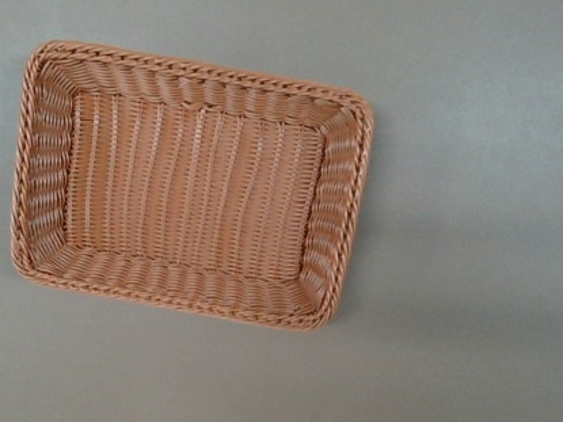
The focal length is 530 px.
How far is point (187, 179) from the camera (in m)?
0.578
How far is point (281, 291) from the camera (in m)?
0.585
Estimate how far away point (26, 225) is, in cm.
54.2
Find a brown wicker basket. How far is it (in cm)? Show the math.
Location: (182, 185)
Opposite edges: (18, 155), (356, 215)
Apparent span = √((356 − 18)² + (215 − 155)²) = 343 px
Real span ≈ 34.1 cm
Distance = focal length × real span ÷ apparent span = 530 × 34.1 ÷ 343 = 52.7 cm
